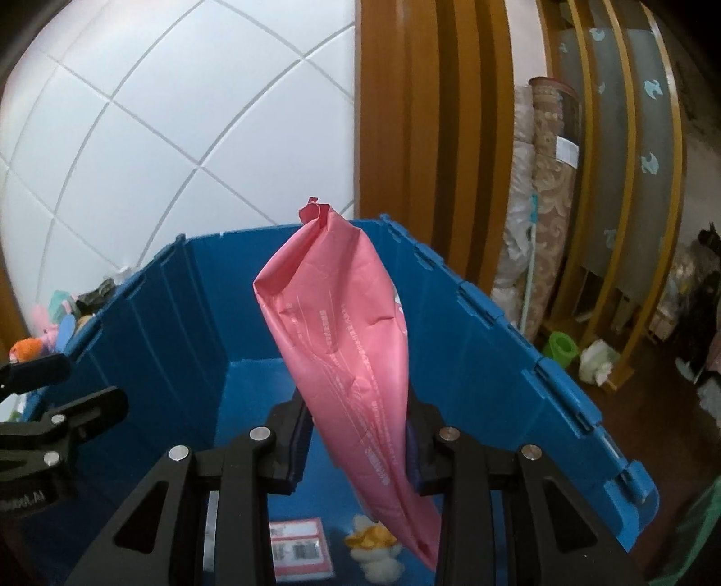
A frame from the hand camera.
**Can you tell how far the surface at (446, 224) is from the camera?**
745 millimetres

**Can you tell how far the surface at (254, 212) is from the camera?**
721 millimetres

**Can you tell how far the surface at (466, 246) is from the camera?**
790 millimetres

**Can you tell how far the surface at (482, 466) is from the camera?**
59 millimetres

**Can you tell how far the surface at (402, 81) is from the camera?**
530 millimetres

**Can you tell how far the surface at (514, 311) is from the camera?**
952 millimetres

